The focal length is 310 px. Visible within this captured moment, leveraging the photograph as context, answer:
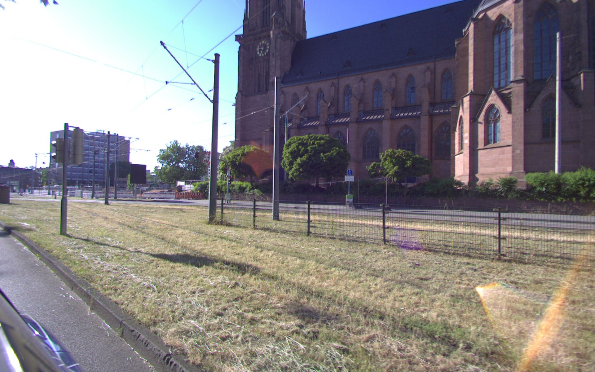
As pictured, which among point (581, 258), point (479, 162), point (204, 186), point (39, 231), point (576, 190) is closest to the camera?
point (581, 258)

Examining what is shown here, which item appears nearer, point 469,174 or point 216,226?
point 216,226

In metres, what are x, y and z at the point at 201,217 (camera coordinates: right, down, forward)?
(-4.73, 1.64, 16.08)

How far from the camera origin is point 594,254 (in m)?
7.56

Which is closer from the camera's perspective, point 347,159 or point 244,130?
point 347,159

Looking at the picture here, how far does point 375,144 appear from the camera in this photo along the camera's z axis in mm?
45723

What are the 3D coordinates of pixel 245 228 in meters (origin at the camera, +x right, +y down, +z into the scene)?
(-1.81, 1.61, 11.83)

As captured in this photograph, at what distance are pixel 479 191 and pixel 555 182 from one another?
4861 mm

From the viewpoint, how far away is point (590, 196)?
21.3 meters

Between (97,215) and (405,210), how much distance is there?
22.7 meters

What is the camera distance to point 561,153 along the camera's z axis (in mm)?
26918

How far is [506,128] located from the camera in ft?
96.4

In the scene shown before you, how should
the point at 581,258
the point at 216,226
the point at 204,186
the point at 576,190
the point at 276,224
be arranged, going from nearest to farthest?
the point at 581,258 < the point at 216,226 < the point at 276,224 < the point at 576,190 < the point at 204,186

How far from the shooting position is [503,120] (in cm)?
2973

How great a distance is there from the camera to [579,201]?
21640mm

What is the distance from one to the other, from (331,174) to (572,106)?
71.8 feet

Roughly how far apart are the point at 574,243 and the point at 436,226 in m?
4.90

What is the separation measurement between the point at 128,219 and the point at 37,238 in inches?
265

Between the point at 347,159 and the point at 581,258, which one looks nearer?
the point at 581,258

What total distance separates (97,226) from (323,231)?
28.0 ft

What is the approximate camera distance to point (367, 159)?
45.9m

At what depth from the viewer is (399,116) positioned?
43.7m

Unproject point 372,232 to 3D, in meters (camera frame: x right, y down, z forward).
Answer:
(2.78, 1.64, 10.82)
